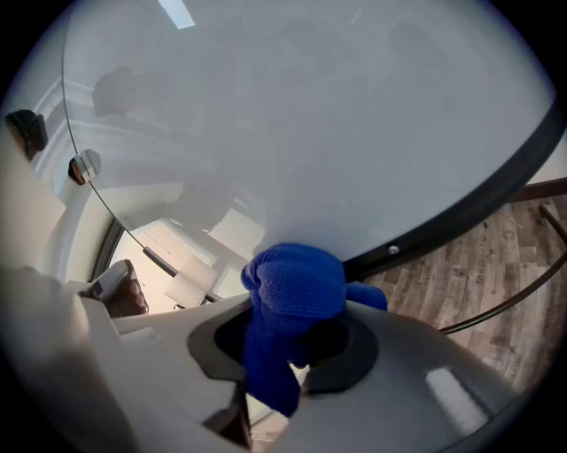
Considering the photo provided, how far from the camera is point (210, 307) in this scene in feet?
0.246

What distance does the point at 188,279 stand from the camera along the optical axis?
311 mm

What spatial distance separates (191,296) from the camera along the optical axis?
297mm
